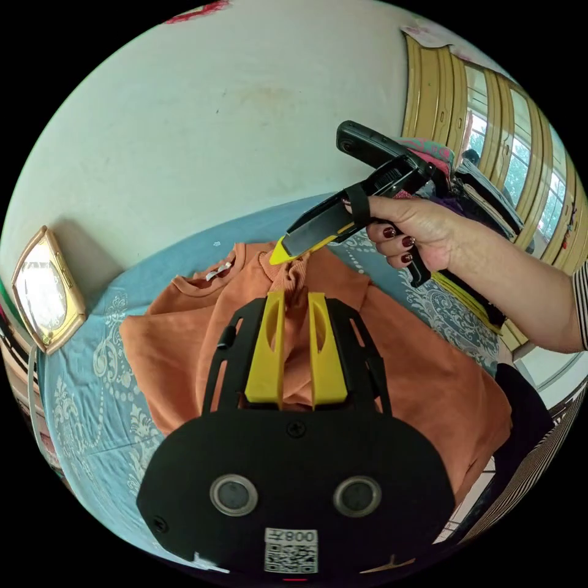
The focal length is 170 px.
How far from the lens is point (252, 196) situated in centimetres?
63.7

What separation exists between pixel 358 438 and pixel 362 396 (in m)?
0.020

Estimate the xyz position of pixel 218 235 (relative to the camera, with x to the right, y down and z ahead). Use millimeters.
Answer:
(-276, -225, 550)

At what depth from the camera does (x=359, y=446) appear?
0.040m

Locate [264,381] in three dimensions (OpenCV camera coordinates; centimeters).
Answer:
(-1.3, 3.5, 6.7)

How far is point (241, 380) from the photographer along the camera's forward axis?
0.066 meters

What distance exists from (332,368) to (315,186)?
3.151 feet

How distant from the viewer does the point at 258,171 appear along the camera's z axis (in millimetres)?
574

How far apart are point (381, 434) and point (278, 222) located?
0.660m

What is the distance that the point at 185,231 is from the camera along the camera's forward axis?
1.811ft

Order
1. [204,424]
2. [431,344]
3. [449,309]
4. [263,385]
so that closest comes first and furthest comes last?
[204,424]
[263,385]
[431,344]
[449,309]

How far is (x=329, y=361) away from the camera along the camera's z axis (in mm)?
75

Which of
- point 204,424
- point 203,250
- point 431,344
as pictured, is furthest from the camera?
point 203,250

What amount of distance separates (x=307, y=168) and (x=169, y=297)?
0.799 meters

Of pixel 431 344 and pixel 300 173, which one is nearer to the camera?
pixel 431 344

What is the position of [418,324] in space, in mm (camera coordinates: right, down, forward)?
(270, 57, 321)

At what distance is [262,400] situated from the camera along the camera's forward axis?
0.061 metres

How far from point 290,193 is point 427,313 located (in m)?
0.754

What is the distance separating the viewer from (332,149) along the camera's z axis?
26.83 inches

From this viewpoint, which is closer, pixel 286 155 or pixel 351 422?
pixel 351 422

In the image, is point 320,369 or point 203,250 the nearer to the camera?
point 320,369

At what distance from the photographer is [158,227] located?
0.472 m

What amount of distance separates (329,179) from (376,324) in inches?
33.78
